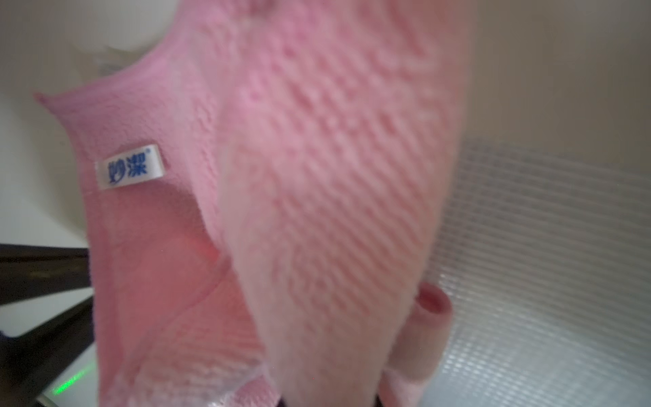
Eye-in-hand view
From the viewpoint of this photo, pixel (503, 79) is 6.2 centimetres away.
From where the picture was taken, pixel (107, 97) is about 9.6 centimetres away.
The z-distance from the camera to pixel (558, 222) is 6.7 centimetres.
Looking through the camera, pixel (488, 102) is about 6.5 centimetres away.
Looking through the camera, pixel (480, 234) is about 7.4 centimetres away.
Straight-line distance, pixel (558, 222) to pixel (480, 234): 2.0 centimetres.
